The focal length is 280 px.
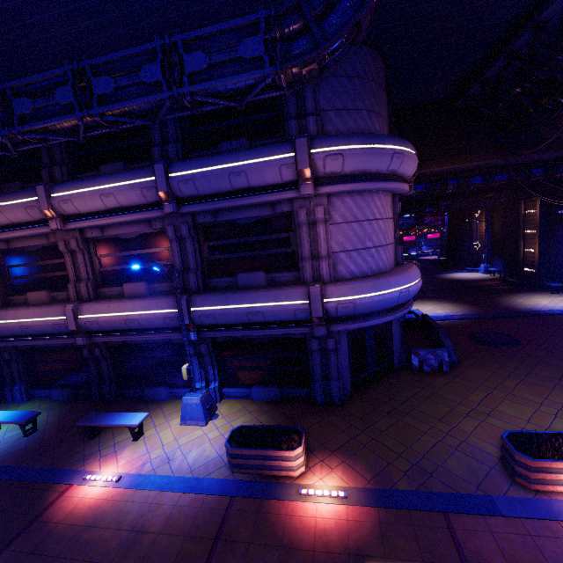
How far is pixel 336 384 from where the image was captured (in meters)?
10.5

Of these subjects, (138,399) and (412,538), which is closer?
(412,538)

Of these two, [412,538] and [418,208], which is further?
[418,208]

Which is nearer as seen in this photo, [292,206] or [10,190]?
[292,206]

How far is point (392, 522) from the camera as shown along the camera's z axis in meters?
6.21

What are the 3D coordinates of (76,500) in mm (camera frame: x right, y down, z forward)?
(-5577, 5985, 7676)

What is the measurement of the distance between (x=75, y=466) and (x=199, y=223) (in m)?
8.97

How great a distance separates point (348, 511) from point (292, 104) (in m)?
11.5

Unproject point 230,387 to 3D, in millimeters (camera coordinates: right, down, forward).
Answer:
(-2168, 4466, 11859)

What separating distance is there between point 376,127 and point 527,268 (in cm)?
2440

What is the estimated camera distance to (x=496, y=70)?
1181cm

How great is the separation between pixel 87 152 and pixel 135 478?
11.8 metres

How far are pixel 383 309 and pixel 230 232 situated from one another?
20.7 feet

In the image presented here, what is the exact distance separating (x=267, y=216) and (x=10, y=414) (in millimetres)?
12762

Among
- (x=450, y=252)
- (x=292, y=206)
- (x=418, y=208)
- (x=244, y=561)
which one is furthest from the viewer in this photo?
(x=450, y=252)

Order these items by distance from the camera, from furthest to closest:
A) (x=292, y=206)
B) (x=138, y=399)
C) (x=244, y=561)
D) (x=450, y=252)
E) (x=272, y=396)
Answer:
(x=450, y=252) → (x=138, y=399) → (x=272, y=396) → (x=292, y=206) → (x=244, y=561)

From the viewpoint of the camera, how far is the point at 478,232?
3344 cm

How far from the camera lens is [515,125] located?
13836mm

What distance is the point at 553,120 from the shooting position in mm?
14547

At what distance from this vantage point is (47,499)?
7844 mm

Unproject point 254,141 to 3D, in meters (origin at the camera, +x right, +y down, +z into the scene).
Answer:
(-0.95, -4.97, 9.97)

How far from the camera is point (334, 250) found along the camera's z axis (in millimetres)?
9984

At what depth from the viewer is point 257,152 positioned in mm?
8953
